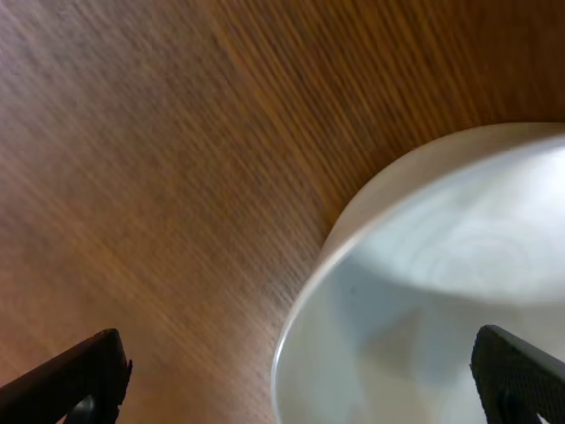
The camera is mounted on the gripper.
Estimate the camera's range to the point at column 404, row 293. 12.3 cm
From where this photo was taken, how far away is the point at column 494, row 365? 8.3 cm
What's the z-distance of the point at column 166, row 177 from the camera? 11.6 cm
